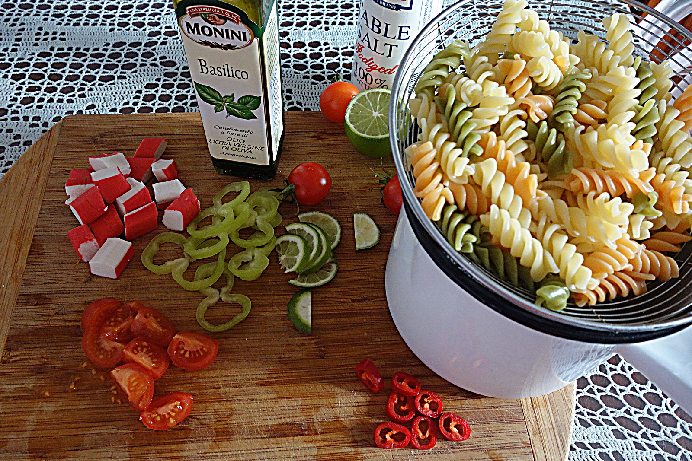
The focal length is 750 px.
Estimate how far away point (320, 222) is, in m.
0.47
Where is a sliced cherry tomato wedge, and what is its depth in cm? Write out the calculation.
Pixel: (167, 411)
Edge pixels: (143, 422), (192, 398)
Apparent span = sqrt((192 - 143)^2 + (422 - 398)^2) = 55 px
Actual span: about 2.8 cm
Depth = focal length * actual span / apparent span = 750 * 2.8 / 55 = 38.2 cm
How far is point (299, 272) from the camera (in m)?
0.44
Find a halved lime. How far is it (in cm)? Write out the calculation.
Pixel: (370, 122)
Edge pixels: (368, 90), (370, 156)
Apparent span = sqrt((370 - 368)^2 + (156 - 90)^2) = 66 px
Actual span: about 4.3 cm
Depth = focal length * actual span / apparent span = 750 * 4.3 / 66 = 48.9 cm
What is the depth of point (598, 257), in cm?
32.9
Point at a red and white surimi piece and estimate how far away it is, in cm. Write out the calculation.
Pixel: (112, 258)
Edge pixels: (93, 274), (131, 242)
Apparent span = sqrt((131 - 93)^2 + (274 - 242)^2) = 50 px
Actual span: about 2.9 cm
Depth = focal length * actual span / apparent span = 750 * 2.9 / 50 = 43.5 cm
